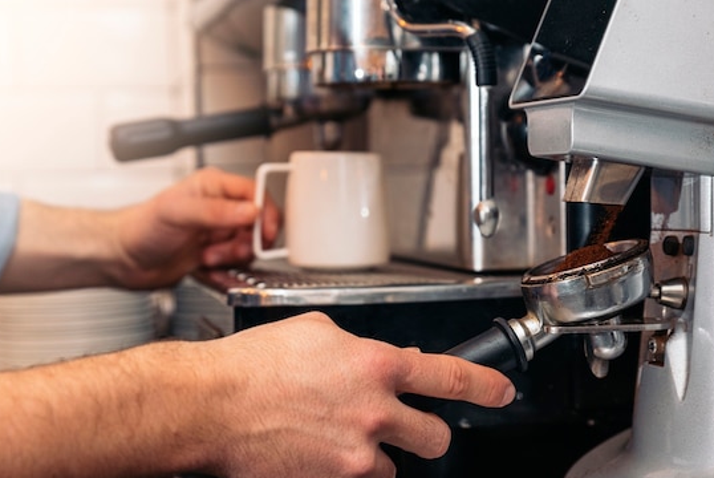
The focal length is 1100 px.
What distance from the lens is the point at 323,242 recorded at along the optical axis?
0.73 meters

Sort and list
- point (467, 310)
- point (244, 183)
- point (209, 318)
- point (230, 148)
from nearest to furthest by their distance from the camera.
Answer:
1. point (467, 310)
2. point (209, 318)
3. point (244, 183)
4. point (230, 148)

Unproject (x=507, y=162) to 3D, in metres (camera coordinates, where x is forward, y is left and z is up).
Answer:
(0.65, -0.09, 0.05)

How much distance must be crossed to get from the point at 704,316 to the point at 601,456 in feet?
0.35

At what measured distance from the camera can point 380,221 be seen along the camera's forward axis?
74 cm

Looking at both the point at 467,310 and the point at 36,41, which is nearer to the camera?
the point at 467,310

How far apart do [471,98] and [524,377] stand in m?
0.17

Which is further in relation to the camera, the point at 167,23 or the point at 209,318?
the point at 167,23

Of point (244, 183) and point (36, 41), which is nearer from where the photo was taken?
point (244, 183)

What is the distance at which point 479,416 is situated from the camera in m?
0.60

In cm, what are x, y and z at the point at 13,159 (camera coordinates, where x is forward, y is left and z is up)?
(136, 42, 10)

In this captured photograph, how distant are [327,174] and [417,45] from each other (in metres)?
0.12

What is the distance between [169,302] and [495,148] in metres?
0.62

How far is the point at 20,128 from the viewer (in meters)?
1.36

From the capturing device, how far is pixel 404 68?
68cm

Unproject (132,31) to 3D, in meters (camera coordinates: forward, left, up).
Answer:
(1.38, 0.28, 0.26)

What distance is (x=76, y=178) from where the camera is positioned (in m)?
1.38

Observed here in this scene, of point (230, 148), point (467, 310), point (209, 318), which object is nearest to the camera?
point (467, 310)

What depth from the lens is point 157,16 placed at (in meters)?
1.39

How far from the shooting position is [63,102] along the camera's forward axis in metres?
1.37

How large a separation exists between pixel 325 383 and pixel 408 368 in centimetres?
4

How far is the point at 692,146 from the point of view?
461mm

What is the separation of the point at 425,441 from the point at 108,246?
1.81 ft
